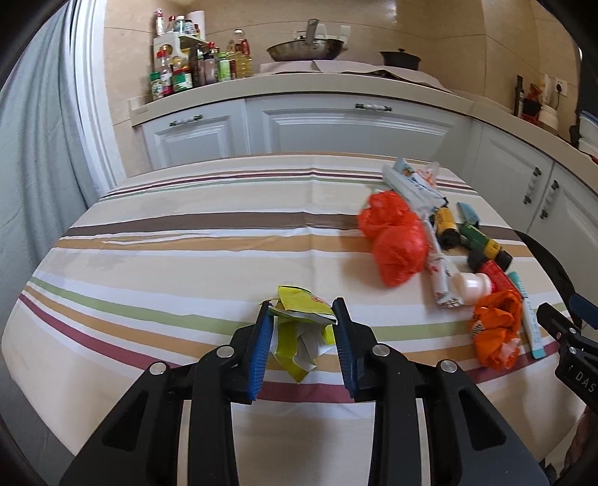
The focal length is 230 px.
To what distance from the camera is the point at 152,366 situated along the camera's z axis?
2.39 inches

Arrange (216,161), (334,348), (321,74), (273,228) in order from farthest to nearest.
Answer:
(321,74), (216,161), (273,228), (334,348)

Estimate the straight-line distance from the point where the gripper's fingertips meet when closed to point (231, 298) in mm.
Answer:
64

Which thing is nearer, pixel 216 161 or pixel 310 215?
pixel 310 215

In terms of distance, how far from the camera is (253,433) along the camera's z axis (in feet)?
0.30

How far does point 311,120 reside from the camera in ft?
2.07

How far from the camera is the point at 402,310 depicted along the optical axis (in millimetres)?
152

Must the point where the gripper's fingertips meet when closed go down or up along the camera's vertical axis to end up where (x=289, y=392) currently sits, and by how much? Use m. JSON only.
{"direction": "down", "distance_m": 0.045}

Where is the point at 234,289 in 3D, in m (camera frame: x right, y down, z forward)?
(-0.053, 0.030, 0.172)

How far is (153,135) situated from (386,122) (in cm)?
78.9

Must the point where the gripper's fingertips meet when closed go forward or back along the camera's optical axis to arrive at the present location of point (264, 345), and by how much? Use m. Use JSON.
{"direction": "back", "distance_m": 0.041}

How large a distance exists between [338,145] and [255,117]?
28.2 centimetres

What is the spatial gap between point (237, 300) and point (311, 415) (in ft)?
0.32

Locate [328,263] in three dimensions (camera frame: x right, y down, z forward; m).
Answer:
(0.022, 0.010, 0.192)

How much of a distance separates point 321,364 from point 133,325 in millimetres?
148

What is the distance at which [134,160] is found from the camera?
59.9cm

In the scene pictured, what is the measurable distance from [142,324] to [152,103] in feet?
2.48

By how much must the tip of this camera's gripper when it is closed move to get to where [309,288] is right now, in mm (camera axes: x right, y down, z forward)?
(5, -7, 41)

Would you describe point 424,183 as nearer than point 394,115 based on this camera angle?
Yes

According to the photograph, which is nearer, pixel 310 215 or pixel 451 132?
pixel 310 215

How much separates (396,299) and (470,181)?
0.83 m

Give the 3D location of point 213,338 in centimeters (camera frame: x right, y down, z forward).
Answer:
(-6.0, 5.9, 13.9)

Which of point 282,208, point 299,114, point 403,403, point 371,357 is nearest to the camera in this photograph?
point 403,403

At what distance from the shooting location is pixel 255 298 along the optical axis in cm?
16.5

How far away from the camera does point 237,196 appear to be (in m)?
0.29

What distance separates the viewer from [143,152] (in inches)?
24.67

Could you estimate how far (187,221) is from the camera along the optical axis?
9.87 inches
